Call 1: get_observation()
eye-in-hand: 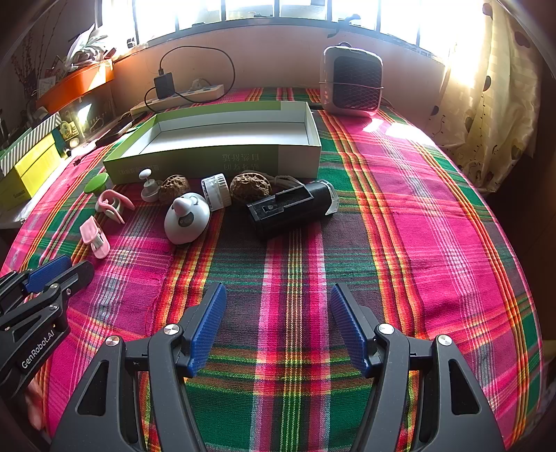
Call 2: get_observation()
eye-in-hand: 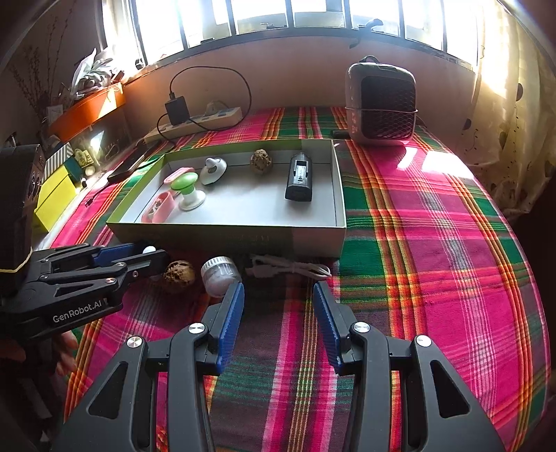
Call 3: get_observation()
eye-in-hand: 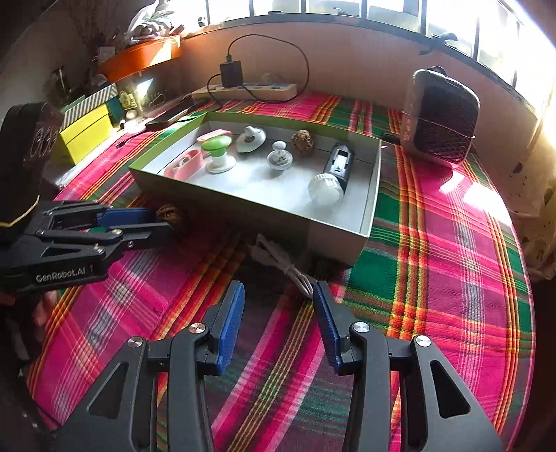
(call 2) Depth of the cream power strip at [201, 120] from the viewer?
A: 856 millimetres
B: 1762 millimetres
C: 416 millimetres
C: 416 millimetres
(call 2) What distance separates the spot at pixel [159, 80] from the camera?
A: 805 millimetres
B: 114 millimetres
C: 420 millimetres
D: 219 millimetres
C: 420 millimetres
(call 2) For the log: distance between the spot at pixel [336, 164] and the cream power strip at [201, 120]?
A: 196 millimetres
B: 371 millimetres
B: 371 millimetres
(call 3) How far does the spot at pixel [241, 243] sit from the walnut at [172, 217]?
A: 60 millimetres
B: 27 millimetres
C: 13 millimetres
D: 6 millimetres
A: 60 millimetres
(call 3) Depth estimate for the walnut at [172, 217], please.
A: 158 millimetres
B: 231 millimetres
A: 158 millimetres
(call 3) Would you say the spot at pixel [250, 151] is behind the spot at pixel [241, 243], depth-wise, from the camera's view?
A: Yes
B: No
A: Yes
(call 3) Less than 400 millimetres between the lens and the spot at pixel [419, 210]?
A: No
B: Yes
B: Yes
